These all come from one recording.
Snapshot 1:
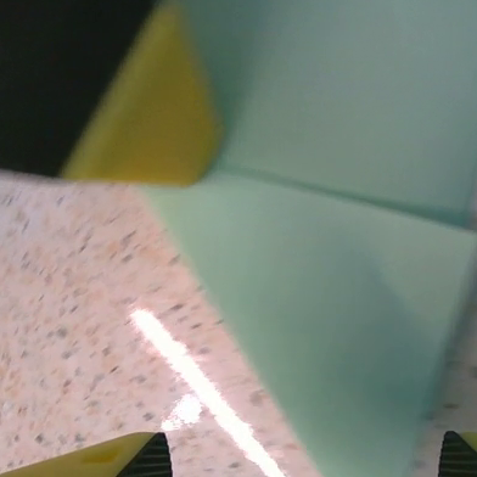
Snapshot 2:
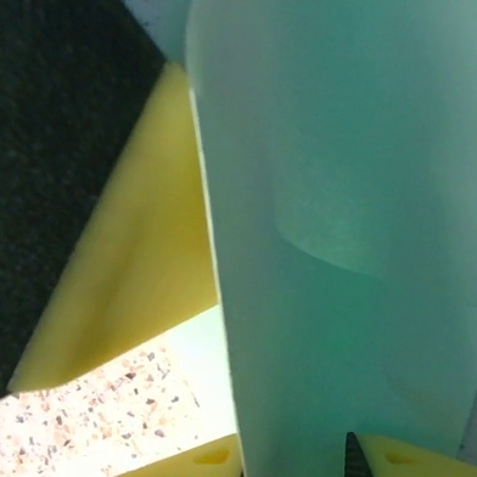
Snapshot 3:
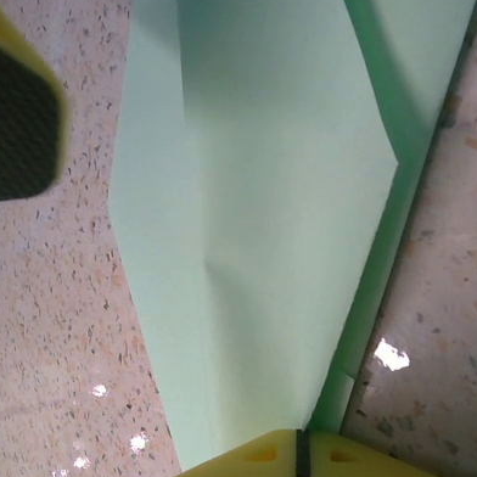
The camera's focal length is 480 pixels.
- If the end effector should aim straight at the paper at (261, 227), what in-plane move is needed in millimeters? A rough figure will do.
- Left 9 millimetres, then up 40 millimetres
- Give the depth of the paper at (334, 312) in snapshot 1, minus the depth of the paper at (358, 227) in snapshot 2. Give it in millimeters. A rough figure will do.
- 48 millimetres
